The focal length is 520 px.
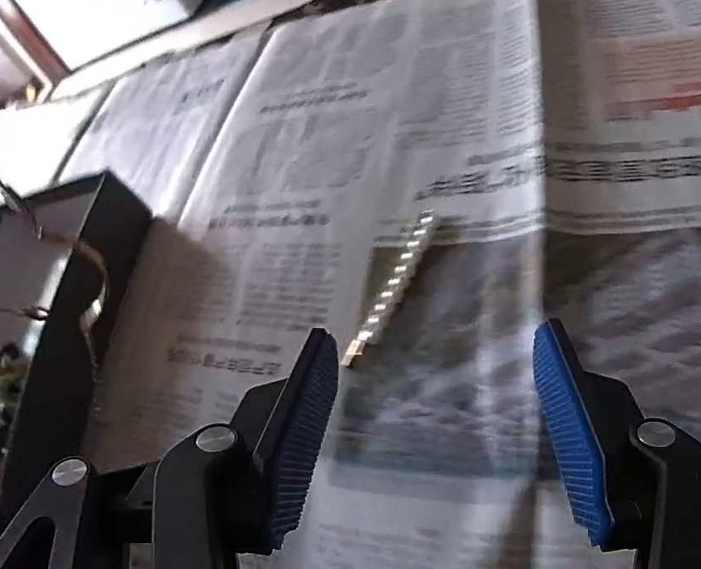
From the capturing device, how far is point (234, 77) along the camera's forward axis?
323 mm

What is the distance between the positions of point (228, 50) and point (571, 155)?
278 millimetres

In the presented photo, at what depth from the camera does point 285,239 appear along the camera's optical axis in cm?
22.6

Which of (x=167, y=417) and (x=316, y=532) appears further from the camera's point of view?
(x=167, y=417)

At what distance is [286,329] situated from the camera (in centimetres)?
20.3

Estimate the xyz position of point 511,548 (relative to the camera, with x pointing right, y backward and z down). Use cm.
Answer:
(4.2, -13.0, 7.8)

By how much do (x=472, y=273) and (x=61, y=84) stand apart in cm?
241.4

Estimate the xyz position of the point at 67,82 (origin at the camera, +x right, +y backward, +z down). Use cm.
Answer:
(-131.0, -193.6, -83.0)

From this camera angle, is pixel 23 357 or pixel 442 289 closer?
pixel 442 289

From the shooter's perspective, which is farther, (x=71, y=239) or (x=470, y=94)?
(x=71, y=239)

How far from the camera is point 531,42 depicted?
8.43 inches

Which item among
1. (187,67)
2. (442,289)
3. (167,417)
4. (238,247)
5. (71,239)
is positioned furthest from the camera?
(187,67)

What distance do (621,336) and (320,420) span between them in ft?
0.324

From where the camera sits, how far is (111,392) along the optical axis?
0.233m

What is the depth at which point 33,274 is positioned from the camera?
1.053ft

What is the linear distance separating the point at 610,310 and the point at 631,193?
4.9 centimetres

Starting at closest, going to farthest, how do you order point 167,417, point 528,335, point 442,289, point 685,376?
point 685,376 → point 528,335 → point 442,289 → point 167,417

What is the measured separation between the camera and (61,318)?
225mm

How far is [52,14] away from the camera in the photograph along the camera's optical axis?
1.625 metres

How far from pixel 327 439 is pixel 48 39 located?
2.320 m

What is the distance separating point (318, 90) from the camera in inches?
10.73

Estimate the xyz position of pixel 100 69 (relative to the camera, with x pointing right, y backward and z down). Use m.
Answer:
(-1.056, -1.795, -0.814)

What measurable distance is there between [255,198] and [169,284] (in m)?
0.061
